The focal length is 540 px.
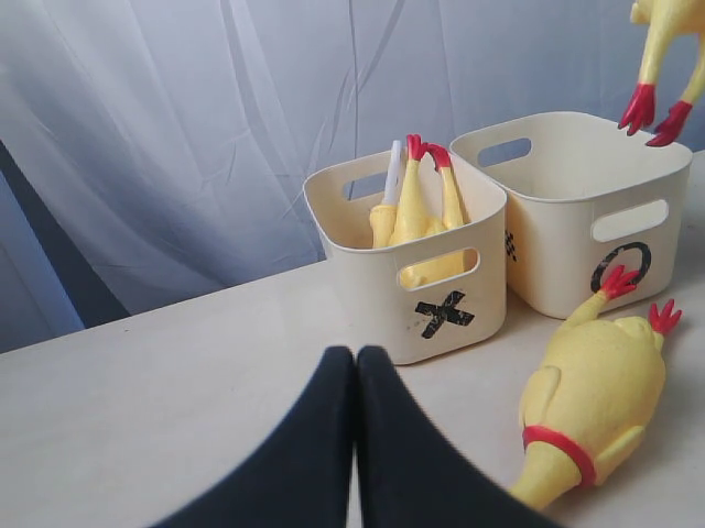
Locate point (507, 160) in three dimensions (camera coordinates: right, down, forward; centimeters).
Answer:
(21.3, -10.9, 74.4)

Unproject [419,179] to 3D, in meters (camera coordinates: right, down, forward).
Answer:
(0.077, -0.068, 0.612)

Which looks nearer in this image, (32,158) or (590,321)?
(590,321)

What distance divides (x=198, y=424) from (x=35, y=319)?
714 millimetres

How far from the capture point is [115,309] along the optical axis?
1071mm

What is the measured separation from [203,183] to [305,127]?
188 mm

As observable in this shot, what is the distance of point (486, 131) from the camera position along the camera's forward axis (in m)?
0.697

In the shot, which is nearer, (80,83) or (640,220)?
(640,220)

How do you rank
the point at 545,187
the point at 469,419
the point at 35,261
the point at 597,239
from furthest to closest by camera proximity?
the point at 35,261
the point at 545,187
the point at 597,239
the point at 469,419

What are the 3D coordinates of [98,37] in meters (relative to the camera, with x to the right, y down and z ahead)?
(-0.342, -0.273, 0.741)

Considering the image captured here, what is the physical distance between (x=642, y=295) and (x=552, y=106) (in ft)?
1.457

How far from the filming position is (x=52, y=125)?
81.4 centimetres

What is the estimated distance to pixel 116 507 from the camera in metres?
0.462

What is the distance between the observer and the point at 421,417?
0.288ft

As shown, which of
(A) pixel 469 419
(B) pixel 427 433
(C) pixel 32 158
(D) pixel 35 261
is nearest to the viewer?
(B) pixel 427 433

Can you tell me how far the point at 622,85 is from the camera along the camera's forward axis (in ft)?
2.987

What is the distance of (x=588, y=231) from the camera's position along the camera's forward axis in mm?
494

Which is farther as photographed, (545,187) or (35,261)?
(35,261)

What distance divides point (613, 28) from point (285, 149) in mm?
545

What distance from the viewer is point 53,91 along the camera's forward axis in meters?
0.783

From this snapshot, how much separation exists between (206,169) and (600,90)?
65.8 centimetres

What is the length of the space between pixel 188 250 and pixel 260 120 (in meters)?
0.296

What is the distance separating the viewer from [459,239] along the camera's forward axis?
0.477m
